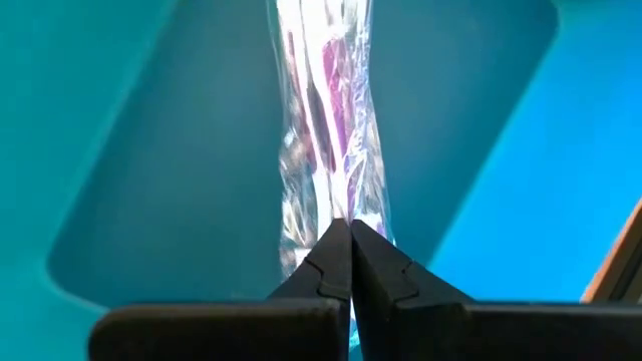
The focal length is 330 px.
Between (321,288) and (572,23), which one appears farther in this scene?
(572,23)

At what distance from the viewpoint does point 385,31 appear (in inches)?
5.99

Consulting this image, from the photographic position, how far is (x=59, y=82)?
137mm

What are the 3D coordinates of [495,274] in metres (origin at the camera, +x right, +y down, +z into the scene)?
(0.093, 0.051, 0.172)

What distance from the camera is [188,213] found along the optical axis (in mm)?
151

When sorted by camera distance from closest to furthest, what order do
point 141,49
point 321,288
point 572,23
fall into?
point 321,288 < point 141,49 < point 572,23

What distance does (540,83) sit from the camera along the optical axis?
0.163m

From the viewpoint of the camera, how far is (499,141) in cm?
16.6

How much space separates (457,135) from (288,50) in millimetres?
92

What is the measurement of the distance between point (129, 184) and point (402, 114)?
0.131m

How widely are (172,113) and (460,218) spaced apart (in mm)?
149

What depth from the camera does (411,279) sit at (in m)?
0.067

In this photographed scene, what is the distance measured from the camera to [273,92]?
0.488 feet

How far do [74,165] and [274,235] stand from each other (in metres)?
0.093

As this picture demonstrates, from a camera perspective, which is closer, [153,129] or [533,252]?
[153,129]

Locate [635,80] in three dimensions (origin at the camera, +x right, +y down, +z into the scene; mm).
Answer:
(126, -39, 129)

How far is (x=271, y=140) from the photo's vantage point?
0.495 feet

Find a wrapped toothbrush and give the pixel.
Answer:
(326, 119)
